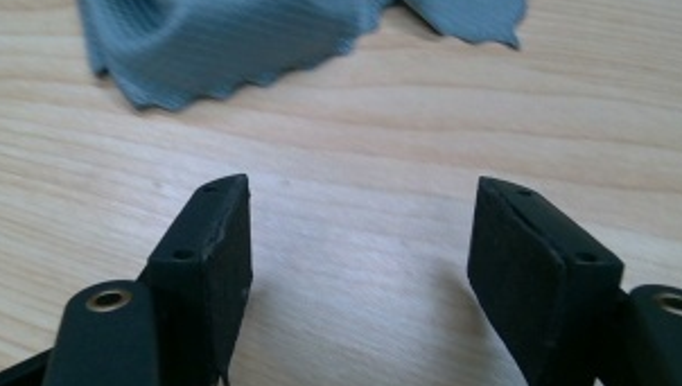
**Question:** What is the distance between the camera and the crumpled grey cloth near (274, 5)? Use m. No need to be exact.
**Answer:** roughly 0.13 metres

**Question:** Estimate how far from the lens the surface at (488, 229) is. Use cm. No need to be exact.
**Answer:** roughly 9 centimetres

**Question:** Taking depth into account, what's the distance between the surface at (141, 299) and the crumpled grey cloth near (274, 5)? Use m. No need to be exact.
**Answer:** roughly 0.09 metres

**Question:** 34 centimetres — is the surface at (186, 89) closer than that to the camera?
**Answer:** yes

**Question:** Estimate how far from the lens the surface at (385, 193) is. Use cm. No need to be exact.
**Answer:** roughly 13 centimetres

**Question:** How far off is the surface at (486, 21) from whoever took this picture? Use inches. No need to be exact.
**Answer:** roughly 6 inches

